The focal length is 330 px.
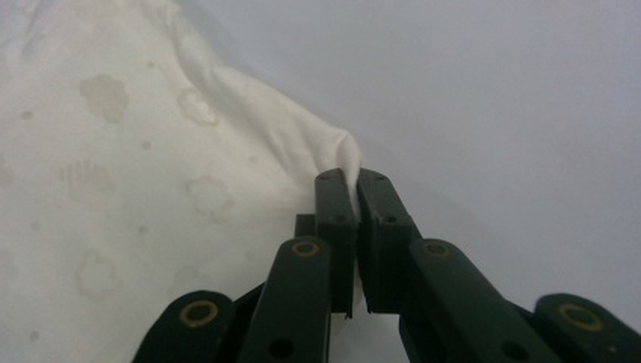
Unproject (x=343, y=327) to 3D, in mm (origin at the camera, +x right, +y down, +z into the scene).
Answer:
(8, 46, 103)

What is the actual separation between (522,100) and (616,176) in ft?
0.153

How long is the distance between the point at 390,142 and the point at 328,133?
1.74 inches

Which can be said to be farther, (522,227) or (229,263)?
(522,227)

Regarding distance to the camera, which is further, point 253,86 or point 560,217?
point 560,217

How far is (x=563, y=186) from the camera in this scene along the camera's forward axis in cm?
12.9

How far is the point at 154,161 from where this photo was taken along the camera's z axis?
0.095m

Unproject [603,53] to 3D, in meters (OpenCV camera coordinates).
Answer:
(0.129, -0.058, 0.148)

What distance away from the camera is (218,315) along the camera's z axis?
5.7 cm

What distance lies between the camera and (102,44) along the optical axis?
102mm

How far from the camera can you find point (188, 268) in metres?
0.089

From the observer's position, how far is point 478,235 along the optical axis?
123 mm

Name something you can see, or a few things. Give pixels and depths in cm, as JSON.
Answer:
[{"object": "garment", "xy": [120, 165], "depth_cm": 9.5}]

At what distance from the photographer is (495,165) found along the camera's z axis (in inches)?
5.17

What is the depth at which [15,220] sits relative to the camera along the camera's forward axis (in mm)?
92

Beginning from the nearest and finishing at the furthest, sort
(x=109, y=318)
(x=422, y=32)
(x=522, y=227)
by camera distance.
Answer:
(x=109, y=318), (x=522, y=227), (x=422, y=32)

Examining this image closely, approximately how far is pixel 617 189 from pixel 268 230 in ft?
0.452
